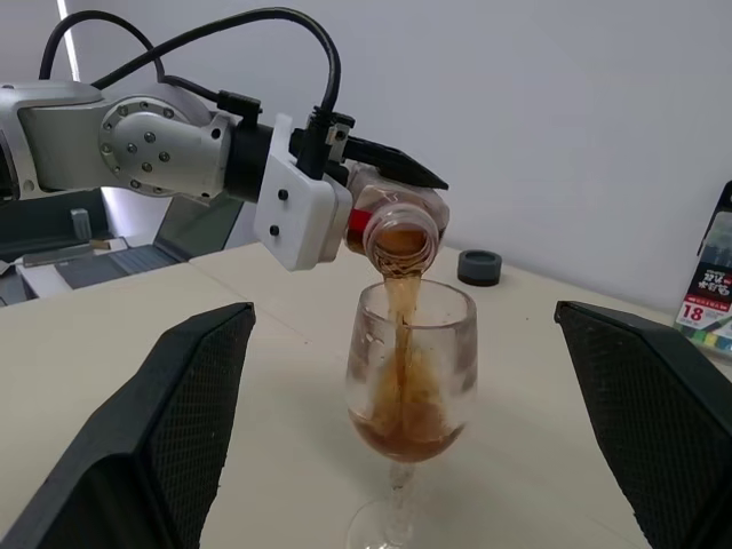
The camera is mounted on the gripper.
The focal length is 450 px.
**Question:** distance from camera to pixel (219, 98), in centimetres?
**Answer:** 26

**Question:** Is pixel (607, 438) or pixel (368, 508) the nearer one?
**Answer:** pixel (607, 438)

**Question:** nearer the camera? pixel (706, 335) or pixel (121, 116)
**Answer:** pixel (121, 116)

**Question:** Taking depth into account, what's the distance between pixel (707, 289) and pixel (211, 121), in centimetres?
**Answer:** 54

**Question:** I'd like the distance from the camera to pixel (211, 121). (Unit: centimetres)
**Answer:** 26

